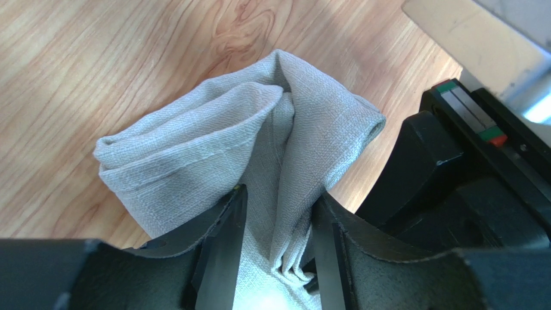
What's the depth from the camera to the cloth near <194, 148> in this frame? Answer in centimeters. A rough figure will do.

12

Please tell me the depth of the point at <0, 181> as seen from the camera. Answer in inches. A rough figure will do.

4

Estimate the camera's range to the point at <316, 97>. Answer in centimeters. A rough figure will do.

13

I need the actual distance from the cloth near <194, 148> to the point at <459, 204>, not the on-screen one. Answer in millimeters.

99

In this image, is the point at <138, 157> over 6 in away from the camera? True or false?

False.

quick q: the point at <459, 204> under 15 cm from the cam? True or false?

True.

